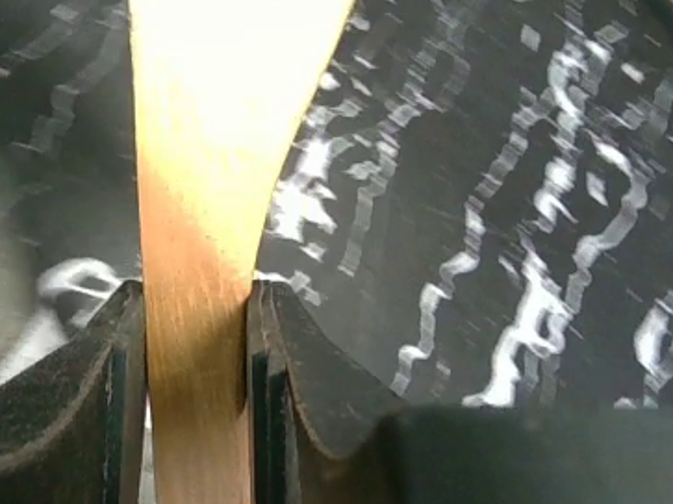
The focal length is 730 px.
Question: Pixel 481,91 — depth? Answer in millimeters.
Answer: It's 297 millimeters away.

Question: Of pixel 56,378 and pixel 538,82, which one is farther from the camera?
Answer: Pixel 538,82 is further.

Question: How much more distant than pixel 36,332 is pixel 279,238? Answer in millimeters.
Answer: Something like 44 millimeters.

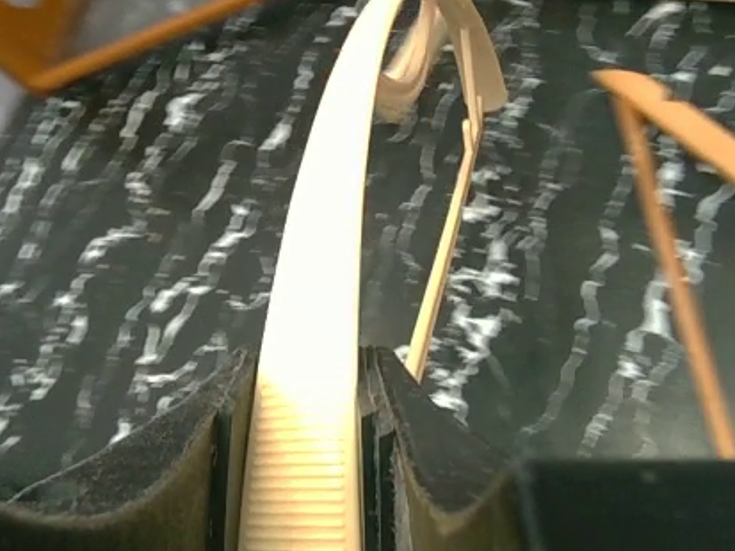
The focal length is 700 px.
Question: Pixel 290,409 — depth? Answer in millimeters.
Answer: It's 116 millimeters away.

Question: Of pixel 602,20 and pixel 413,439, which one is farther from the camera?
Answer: Pixel 602,20 is further.

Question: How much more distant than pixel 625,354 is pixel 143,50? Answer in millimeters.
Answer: Something like 292 millimeters.

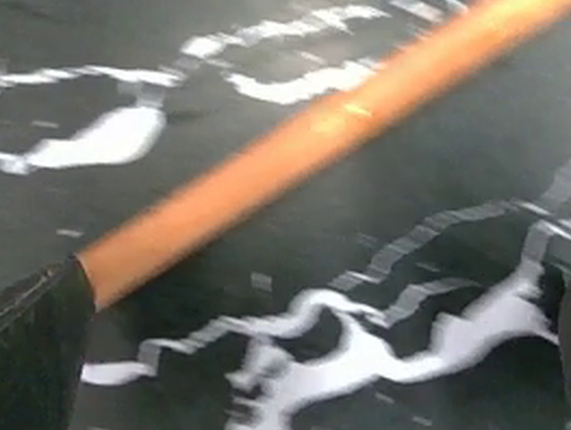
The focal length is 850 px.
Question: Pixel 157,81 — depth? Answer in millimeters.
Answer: It's 158 millimeters away.

